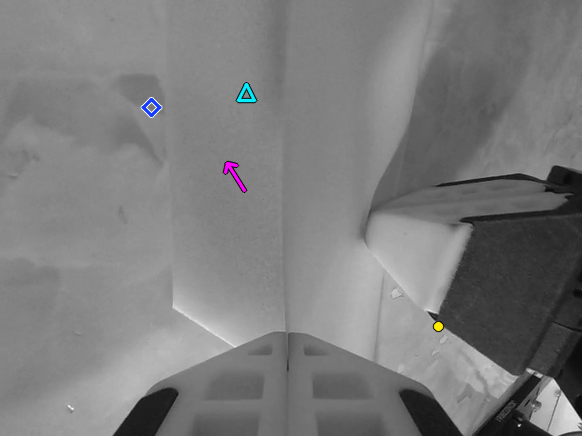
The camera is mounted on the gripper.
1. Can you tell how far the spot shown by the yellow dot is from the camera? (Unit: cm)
21.7 cm
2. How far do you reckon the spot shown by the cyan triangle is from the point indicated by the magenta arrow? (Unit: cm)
1.9 cm
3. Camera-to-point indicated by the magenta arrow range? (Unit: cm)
9.7 cm
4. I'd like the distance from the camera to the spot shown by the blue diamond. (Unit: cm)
8.3 cm
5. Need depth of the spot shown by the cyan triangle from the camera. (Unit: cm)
9.3 cm
